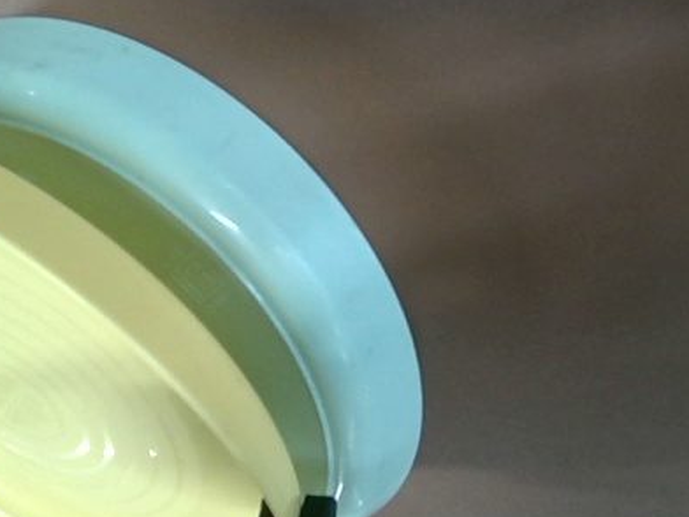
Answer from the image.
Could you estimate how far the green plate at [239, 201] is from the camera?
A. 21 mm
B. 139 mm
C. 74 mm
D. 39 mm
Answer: B.
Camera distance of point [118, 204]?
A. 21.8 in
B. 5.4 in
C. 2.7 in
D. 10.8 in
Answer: B.
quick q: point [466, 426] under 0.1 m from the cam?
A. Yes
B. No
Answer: B.
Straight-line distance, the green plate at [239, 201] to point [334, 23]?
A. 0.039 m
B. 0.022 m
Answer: A.
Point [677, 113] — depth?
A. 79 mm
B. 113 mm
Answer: B.
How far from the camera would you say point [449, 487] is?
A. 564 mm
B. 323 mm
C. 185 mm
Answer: C.
